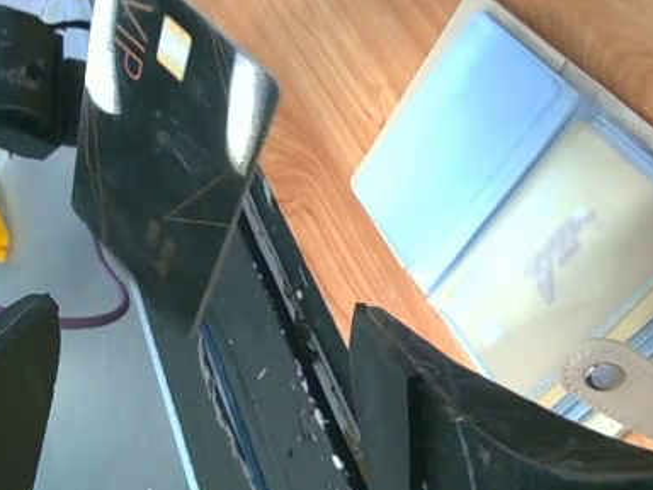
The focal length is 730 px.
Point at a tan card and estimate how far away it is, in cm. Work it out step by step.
Pixel: (585, 233)
Opposite edges: (480, 358), (643, 173)
Apparent size = sqrt((643 - 480)^2 + (358 - 173)^2) = 247 px
Physical size: about 8.4 cm
Depth = focal length * physical size / apparent size = 730 * 8.4 / 247 = 24.8 cm
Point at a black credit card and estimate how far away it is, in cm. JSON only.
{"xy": [181, 101], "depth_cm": 14.9}
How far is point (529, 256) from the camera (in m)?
0.25
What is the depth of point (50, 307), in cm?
14.2
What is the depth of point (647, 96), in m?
0.23
